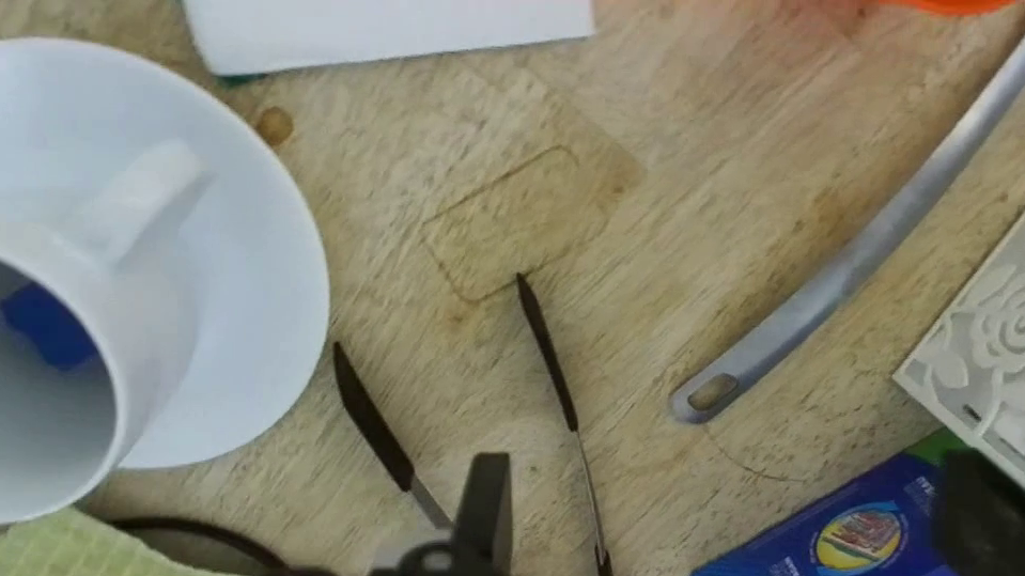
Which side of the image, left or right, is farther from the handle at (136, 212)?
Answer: right
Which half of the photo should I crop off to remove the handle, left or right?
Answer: left
